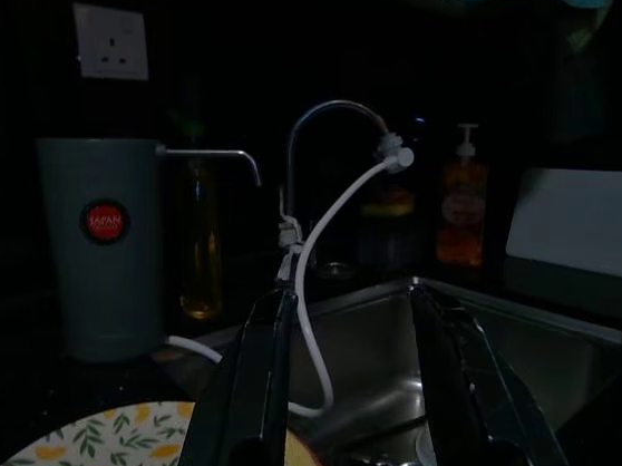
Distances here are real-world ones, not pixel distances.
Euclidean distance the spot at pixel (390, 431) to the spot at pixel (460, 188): 45.3 cm
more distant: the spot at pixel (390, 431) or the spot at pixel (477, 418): the spot at pixel (390, 431)
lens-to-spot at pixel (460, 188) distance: 84.9 cm
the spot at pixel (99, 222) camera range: 45.7 cm
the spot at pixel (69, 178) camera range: 44.4 cm
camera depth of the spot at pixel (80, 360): 49.9 cm
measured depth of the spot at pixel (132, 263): 48.2 cm
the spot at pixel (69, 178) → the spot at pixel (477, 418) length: 46.5 cm
